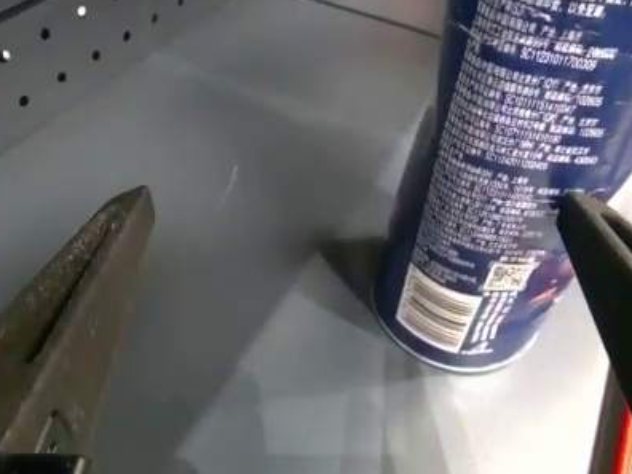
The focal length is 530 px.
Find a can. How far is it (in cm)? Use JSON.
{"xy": [592, 23], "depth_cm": 9.5}
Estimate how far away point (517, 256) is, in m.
0.14
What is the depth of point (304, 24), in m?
0.34
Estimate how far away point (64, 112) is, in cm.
28.6
